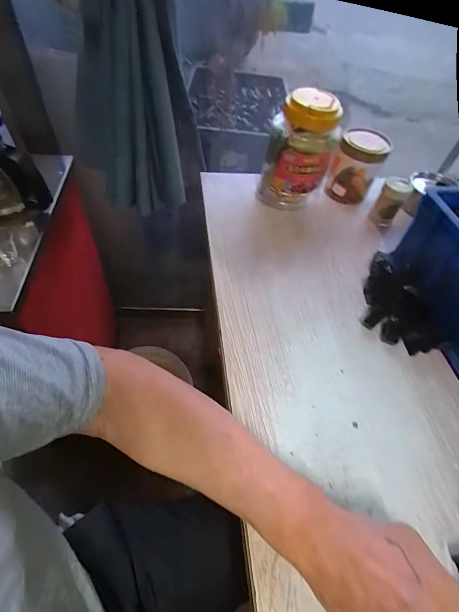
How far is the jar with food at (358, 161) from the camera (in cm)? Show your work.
Endpoints: (373, 129), (336, 202)
True span ≈ 14.5 cm
Span in pixels = √((373 - 336)² + (202 - 129)²) = 82 px
Focal length ≈ 320 px
Depth = focal length × true span / span in pixels = 320 × 14.5 / 82 = 56.6 cm
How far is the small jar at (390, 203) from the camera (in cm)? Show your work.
Endpoints: (406, 178), (375, 226)
True span ≈ 10.1 cm
Span in pixels = √((406 - 375)² + (226 - 178)²) = 57 px
Depth = focal length × true span / span in pixels = 320 × 10.1 / 57 = 56.7 cm
